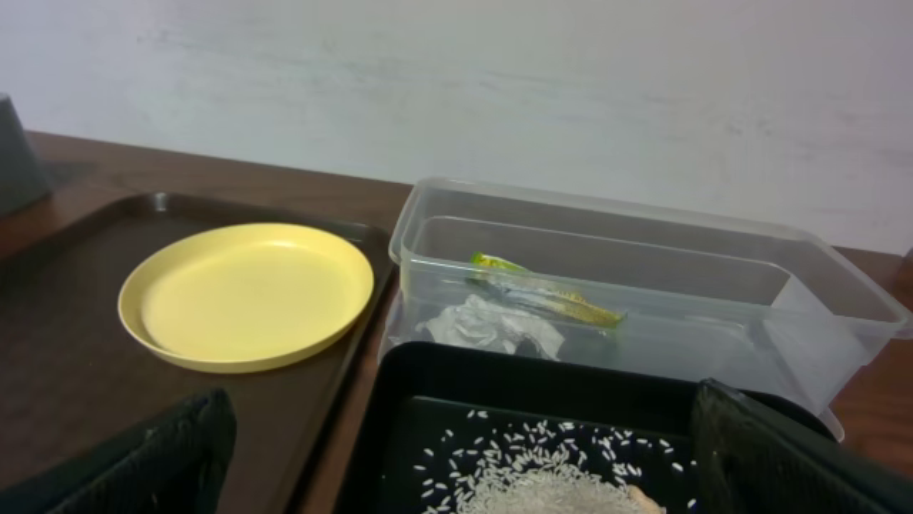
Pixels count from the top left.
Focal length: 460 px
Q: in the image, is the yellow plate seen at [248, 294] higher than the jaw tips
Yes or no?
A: Yes.
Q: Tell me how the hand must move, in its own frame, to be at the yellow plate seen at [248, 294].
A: Left 0.168 metres, then down 0.115 metres, then forward 0.257 metres.
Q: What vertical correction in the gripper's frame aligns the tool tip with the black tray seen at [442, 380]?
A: Down 0.130 metres.
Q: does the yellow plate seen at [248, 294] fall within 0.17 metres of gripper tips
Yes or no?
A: No.
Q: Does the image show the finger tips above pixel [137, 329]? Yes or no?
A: No.
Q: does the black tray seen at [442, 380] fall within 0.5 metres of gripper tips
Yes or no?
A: Yes.
